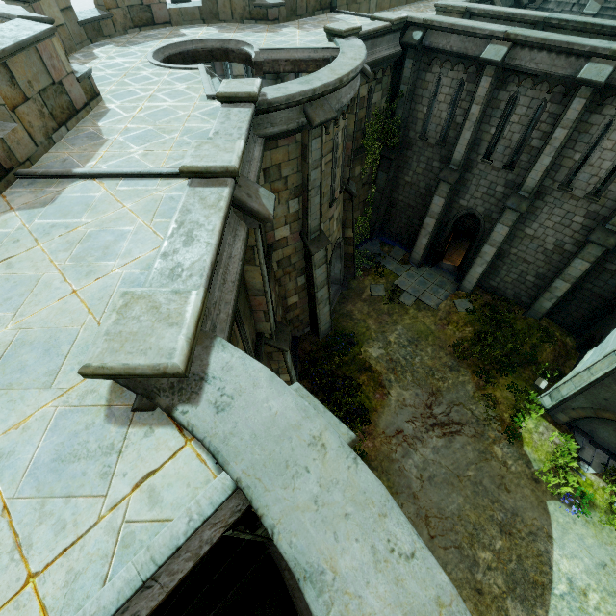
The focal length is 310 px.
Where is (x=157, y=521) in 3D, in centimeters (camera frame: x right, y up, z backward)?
(-112, -158, -229)

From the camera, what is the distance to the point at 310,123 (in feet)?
26.1

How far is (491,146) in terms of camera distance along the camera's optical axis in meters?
13.2

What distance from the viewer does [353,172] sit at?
15.8 m

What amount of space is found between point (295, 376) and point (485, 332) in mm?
9520

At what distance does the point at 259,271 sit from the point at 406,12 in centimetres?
1371

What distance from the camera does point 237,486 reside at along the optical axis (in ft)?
7.68

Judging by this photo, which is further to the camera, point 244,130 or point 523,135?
point 523,135

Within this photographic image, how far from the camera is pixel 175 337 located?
282 centimetres

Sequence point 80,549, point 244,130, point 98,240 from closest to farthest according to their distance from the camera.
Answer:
point 80,549, point 98,240, point 244,130

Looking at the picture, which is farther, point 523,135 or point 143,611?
point 523,135

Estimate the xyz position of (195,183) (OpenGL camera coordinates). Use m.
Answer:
(-1.77, 1.97, -4.87)

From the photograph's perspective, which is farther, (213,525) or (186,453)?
(186,453)

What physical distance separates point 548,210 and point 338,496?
15.6 m

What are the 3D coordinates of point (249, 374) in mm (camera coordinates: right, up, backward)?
(-542, -623, -2867)

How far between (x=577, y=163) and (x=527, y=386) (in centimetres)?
895

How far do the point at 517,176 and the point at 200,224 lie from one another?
47.1ft

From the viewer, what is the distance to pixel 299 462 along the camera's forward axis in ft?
7.89

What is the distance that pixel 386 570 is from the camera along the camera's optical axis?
2.01 m

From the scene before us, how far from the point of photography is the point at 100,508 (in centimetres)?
234

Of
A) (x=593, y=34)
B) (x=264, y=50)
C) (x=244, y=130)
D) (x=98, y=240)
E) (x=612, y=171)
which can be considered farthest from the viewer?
(x=612, y=171)

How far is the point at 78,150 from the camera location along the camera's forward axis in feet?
19.4

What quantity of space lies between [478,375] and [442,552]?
22.3 ft
